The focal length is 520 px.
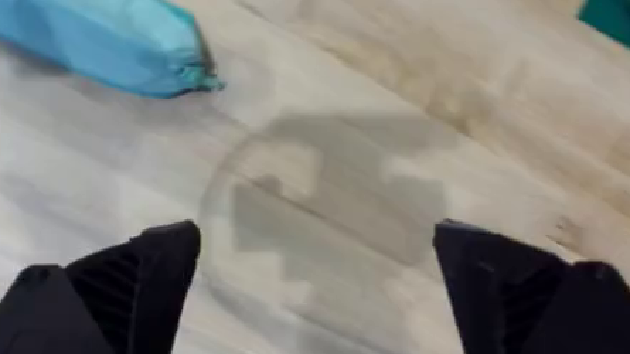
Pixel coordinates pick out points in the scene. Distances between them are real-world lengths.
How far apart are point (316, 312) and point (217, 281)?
99 millimetres

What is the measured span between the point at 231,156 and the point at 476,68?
24.0 centimetres

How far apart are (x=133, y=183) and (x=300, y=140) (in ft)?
0.510

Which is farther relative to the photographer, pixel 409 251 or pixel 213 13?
pixel 409 251

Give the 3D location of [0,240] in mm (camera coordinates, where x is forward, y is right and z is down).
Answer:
(460, -281, 57)

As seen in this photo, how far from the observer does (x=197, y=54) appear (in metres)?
0.411

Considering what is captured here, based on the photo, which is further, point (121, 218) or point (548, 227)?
point (548, 227)

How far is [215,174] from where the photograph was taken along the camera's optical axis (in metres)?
0.473

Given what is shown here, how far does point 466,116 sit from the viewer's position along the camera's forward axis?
1.604 feet

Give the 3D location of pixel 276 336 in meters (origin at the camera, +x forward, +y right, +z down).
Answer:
(0.492, -0.037, 0.153)

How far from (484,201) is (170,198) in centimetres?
29.6

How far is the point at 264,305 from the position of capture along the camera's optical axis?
488 millimetres

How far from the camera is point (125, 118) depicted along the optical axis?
1.512 feet

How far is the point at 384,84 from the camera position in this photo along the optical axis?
47.9 cm

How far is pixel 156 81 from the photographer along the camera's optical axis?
411 millimetres

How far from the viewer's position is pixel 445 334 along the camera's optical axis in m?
0.508

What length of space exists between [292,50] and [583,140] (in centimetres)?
29.2

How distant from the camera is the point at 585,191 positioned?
50.7 centimetres

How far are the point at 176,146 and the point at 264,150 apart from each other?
0.079 m

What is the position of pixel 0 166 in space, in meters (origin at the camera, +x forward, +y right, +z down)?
(0.455, -0.276, -0.009)
